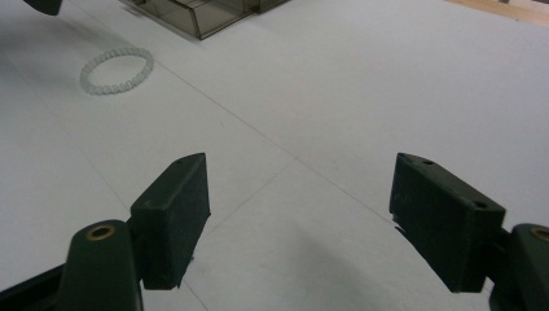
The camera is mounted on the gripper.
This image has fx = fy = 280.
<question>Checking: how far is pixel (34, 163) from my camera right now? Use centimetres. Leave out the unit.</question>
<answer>17.9</answer>
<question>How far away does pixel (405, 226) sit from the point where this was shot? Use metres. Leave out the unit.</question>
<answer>0.092</answer>
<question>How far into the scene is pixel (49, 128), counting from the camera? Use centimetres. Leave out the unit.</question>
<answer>19.9</answer>
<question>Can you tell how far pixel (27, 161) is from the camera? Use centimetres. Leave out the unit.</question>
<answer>18.1</answer>
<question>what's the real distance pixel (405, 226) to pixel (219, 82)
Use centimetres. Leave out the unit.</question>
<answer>18.4</answer>
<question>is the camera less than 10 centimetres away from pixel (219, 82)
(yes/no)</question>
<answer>no</answer>
